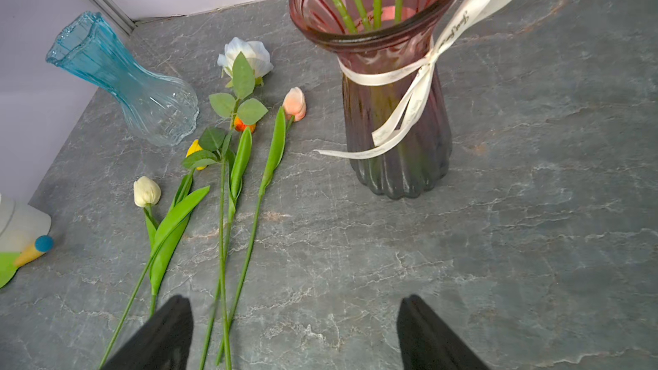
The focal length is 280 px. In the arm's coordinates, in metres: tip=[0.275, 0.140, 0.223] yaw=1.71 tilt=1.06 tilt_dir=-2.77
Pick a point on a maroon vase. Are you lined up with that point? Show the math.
Maroon vase: at (401, 174)
Where the gripper would land if lowered vertically: (377, 331)
Offset right in the image ≈ 0.045 m
Offset up in the image ≈ 0.116 m
Image right, in the arm's axes = (cos(yaw), sin(yaw)) = (cos(1.71), sin(1.71)) = (-0.139, 0.990)
Image up, in the arm's axes = (-sin(yaw), cos(yaw)) = (-0.990, -0.139)
Move = offset right * image right + offset up * image up = 0.045 * (-0.139, 0.990) + 0.116 * (-0.990, -0.139) = (-0.121, 0.028) m
Goal = tip + move = (0.275, 0.140) + (-0.121, 0.028) = (0.154, 0.168) m
Length of the move = sqrt((-0.121)^2 + 0.028^2) = 0.124 m
Lined up (within 0.02 m)? 0.124 >= 0.02, so no
